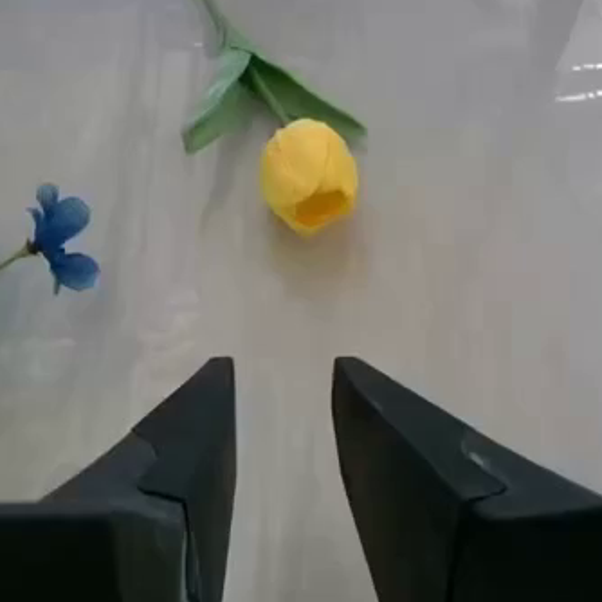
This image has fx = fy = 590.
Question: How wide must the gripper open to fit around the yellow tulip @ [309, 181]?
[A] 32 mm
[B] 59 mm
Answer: A

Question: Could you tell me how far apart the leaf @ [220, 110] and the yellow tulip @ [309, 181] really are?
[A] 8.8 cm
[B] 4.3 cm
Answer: A

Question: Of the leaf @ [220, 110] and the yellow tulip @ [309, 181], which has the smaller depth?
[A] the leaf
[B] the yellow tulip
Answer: B

